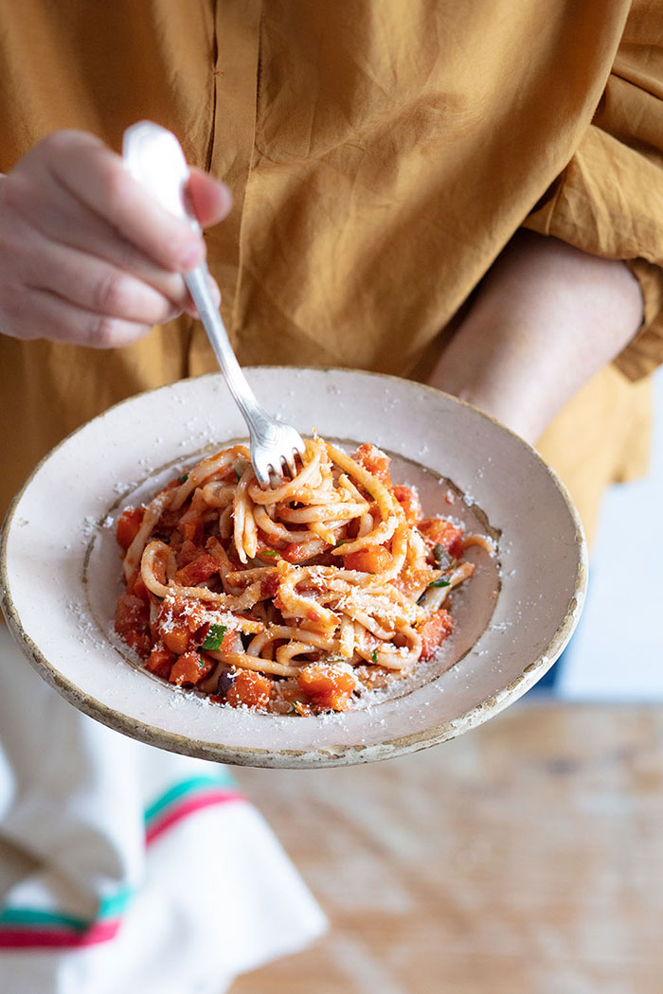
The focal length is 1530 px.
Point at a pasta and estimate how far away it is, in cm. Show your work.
Pixel: (288, 580)
Edges: (121, 595), (474, 569)
Size in pixels = √((474 - 121)² + (595 - 569)²) = 354 px
Actual size ≈ 17.3 cm
Depth = focal length × actual size / size in pixels = 1530 × 17.3 / 354 = 74.8 cm
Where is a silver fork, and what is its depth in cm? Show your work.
Pixel: (170, 190)
Edges: (140, 121), (280, 476)
Size in pixels = √((280 - 140)² + (476 - 121)²) = 382 px
Actual size ≈ 16.6 cm
Depth = focal length × actual size / size in pixels = 1530 × 16.6 / 382 = 66.5 cm
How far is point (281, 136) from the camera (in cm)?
79.6
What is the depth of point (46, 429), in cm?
88.3
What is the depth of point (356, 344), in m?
0.885
